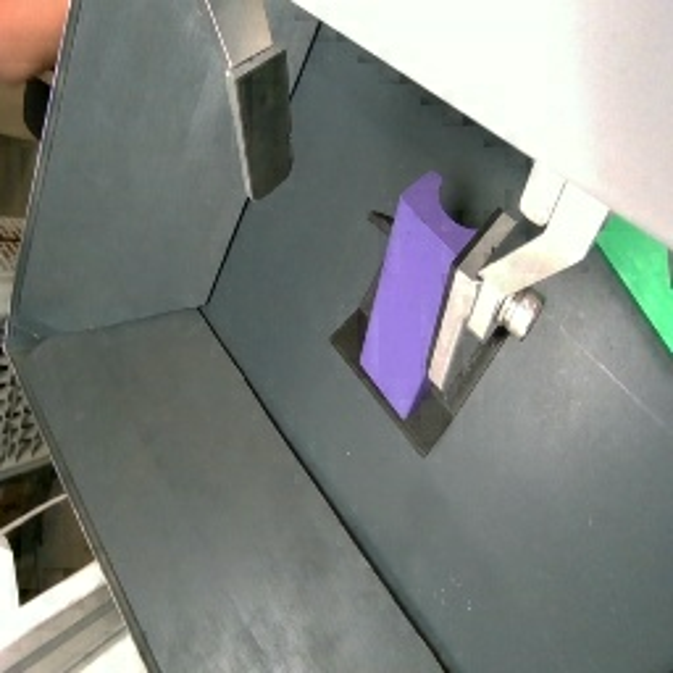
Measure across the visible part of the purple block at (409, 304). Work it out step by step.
True span ≈ 14.5 cm
Opposite edges: (383, 392), (440, 203)
Apparent span = sqrt((440 - 383)^2 + (392 - 203)^2) = 197 px
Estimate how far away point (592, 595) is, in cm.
32.4
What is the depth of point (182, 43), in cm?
40.6
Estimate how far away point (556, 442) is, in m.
0.330
